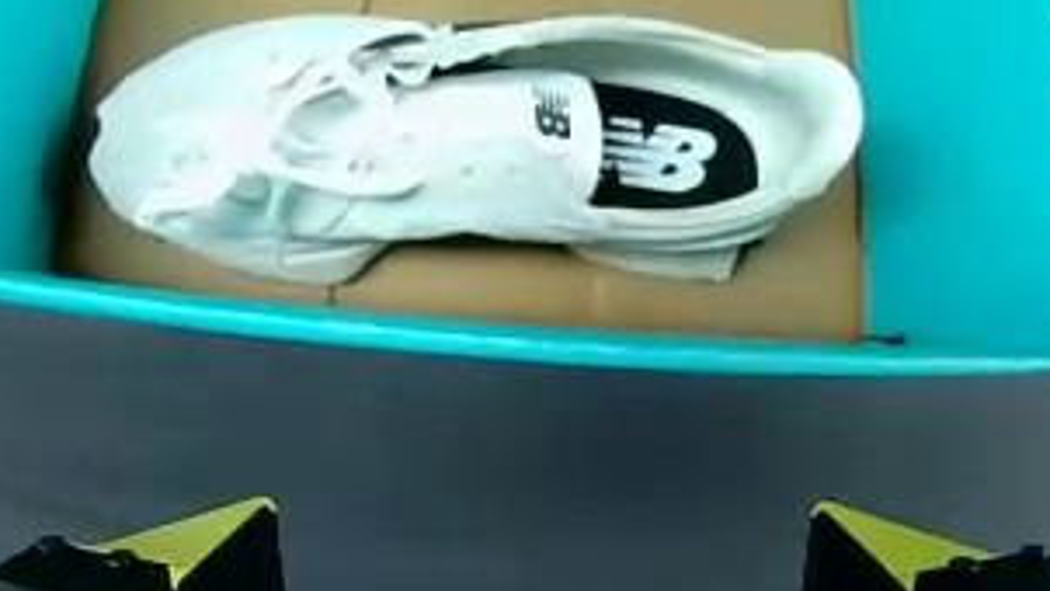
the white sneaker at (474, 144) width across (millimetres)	72
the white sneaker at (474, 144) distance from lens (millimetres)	236
